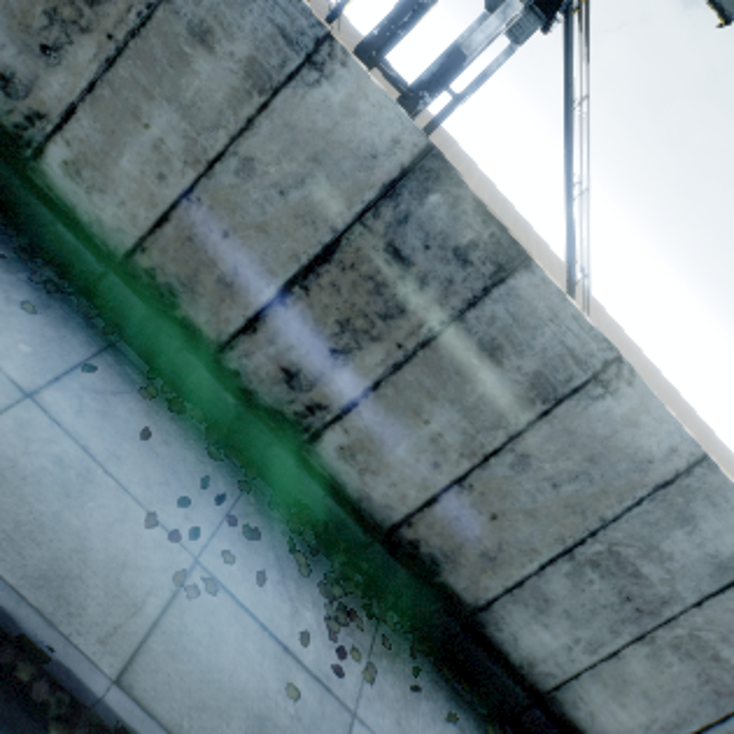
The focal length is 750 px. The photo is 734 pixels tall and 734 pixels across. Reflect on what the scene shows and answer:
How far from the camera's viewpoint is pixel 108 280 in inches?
280

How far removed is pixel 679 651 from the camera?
7384 millimetres

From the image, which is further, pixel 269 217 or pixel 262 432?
pixel 262 432

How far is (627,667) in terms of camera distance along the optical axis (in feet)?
24.8

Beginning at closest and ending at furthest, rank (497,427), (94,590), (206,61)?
1. (94,590)
2. (206,61)
3. (497,427)

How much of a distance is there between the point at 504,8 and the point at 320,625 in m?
8.37

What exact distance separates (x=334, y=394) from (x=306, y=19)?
3.31 metres

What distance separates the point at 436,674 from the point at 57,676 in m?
4.07

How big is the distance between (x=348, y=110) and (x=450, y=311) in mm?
1942

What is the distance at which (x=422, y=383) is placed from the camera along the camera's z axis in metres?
6.92

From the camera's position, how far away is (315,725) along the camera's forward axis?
6017 mm

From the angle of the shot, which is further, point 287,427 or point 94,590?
point 287,427

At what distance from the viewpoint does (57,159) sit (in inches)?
269

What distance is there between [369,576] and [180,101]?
192 inches

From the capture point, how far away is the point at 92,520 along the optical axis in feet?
18.5

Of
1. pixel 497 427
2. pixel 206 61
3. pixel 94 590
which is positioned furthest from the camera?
pixel 497 427

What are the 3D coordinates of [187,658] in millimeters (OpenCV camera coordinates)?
(-1282, 2086, 5504)

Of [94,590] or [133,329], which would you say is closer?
[94,590]

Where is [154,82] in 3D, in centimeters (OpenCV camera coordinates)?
(-184, -248, 643)

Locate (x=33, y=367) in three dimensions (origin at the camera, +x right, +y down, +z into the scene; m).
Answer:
(-2.72, -0.01, 6.19)

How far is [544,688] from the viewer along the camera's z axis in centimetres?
783

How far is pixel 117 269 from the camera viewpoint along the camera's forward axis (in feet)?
23.3

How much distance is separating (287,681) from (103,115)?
5.08 m
